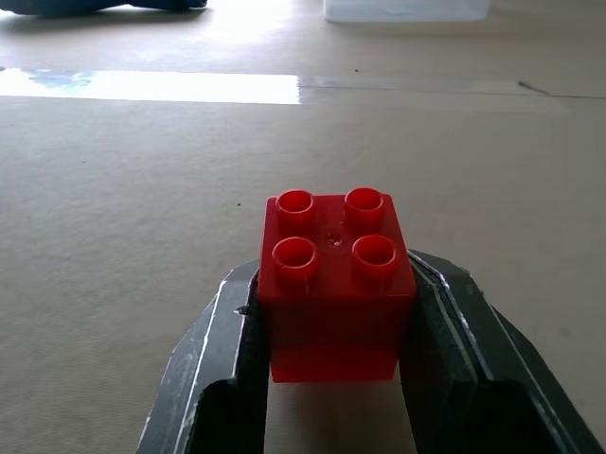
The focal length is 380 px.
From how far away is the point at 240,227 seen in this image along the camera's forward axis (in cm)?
14.8

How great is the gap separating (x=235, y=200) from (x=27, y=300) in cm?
8.1

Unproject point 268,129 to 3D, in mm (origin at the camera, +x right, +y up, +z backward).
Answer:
(-16, 56, -215)

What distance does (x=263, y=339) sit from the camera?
75 millimetres

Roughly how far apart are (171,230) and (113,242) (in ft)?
0.072

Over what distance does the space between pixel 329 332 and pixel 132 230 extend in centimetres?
10.3

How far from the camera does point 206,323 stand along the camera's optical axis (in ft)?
0.218

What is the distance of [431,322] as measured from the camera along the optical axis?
66 millimetres

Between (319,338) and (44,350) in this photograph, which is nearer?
(319,338)

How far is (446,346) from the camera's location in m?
0.062

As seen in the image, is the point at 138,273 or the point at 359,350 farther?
the point at 138,273

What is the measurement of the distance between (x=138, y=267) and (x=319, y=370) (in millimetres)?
78

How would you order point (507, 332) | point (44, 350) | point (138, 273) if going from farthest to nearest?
point (138, 273)
point (44, 350)
point (507, 332)

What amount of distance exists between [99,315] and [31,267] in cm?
4.0

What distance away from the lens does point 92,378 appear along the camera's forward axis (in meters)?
0.101

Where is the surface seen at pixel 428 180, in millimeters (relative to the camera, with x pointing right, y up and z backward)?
(59, 21, -169)

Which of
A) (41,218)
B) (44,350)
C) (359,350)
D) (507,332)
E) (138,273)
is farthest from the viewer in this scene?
(41,218)

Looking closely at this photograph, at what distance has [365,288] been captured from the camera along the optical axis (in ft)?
0.236

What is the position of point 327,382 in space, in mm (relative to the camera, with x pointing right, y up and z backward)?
(7, -38, -94)

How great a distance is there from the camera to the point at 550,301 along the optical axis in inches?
4.61

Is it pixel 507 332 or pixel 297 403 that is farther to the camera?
pixel 297 403

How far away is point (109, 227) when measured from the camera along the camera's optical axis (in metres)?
0.151

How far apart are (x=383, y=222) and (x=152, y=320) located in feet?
0.248
